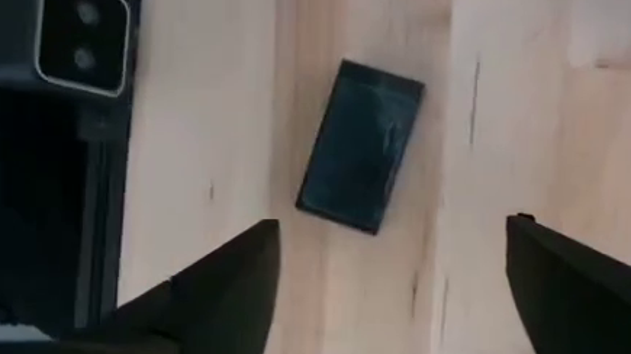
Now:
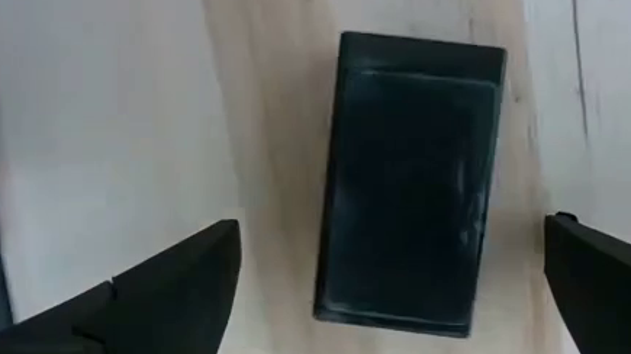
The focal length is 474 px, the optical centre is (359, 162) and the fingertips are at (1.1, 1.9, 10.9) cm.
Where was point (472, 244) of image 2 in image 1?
[386, 180]
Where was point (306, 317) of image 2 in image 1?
[291, 205]
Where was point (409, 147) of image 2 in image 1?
[364, 124]
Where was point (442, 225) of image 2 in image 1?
[372, 167]
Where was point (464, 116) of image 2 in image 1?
[396, 116]
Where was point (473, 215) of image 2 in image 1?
[390, 166]
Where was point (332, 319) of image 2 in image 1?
[304, 209]
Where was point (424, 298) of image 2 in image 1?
[354, 204]
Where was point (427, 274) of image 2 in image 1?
[359, 192]
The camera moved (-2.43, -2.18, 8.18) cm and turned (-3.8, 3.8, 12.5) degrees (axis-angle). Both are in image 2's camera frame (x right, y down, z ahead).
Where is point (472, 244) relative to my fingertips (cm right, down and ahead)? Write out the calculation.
Same point in image 1: (386, 180)
Lens distortion: small
With the camera's turn undone = (386, 180) rotated by (3.8, -3.8, -12.5) degrees = (355, 146)
Parallax in x = 355 - 472 = -117 px
Pixels from centre = 355 - 359 = -4 px
Depth = (focal length * move right - pixels from centre * move ahead) / parallax = (474 * (-2.43) - (-4) * 8.18) / (-117) = (-1151.82 - (-32.72)) / (-117) = -1119.1 / (-117) = 9.6 cm
Right of the camera = (x - centre x) * depth / focal length = (472 - 359) * 9.6 / 474 = 2.3 cm
Down from the camera = (y - centre y) * depth / focal length = (244 - 162) * 9.6 / 474 = 1.7 cm
Offset = (right, down, depth) - fingertips = (2.3, 1.7, 9.6) - (1.1, 1.9, 10.9) = (1.2, -0.2, -1.3) cm
Would closing now pinch that exact spot? yes
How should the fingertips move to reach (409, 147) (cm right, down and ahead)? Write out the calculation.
Same point in image 1: (364, 124)
Lens distortion: small
With the camera's turn undone = (364, 124) rotated by (3.8, -3.8, -12.5) degrees = (321, 96)
Parallax in x = 321 - 409 = -88 px
Pixels from centre = 321 - 359 = -38 px
Depth = (focal length * move right - pixels from centre * move ahead) / parallax = (474 * (-2.43) - (-38) * 8.18) / (-88) = (-1151.82 - (-310.84)) / (-88) = -840.98 / (-88) = 9.6 cm
Right of the camera = (x - centre x) * depth / focal length = (409 - 359) * 9.6 / 474 = 1.0 cm
Down from the camera = (y - centre y) * depth / focal length = (147 - 162) * 9.6 / 474 = -0.3 cm
Offset = (right, down, depth) - fingertips = (1.0, -0.3, 9.6) - (1.1, 1.9, 10.9) = (-0.1, -2.2, -1.3) cm
Would closing now pinch that exact spot? no
